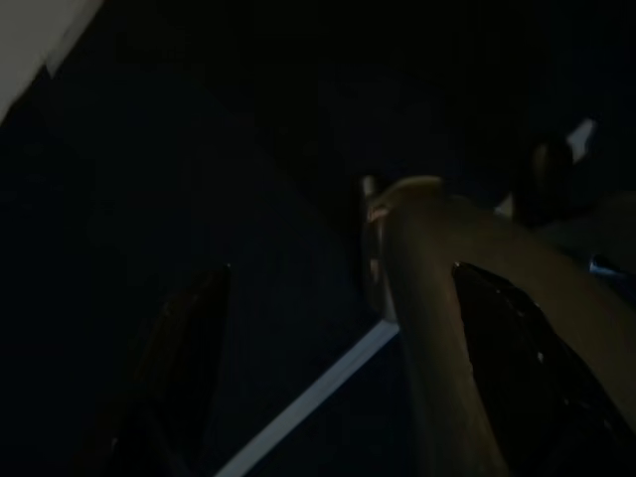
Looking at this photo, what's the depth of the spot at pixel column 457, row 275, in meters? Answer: 0.11
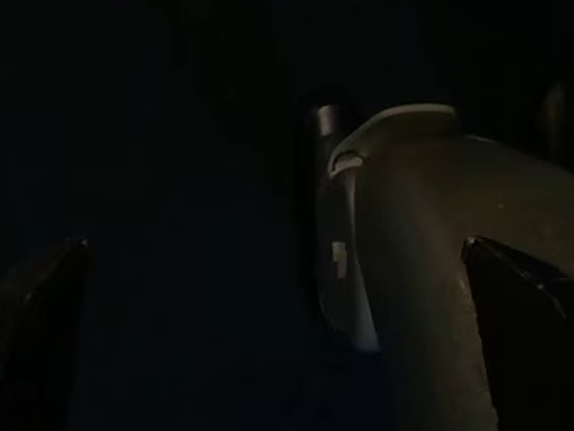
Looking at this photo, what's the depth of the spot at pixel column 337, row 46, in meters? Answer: 0.58
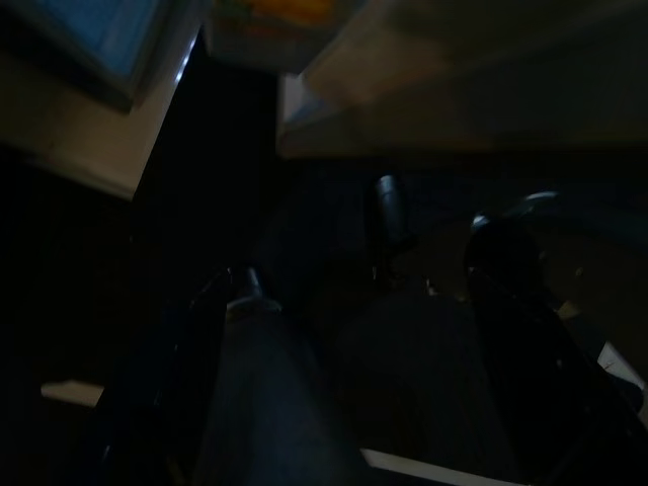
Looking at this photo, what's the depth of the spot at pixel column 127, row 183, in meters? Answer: 0.53
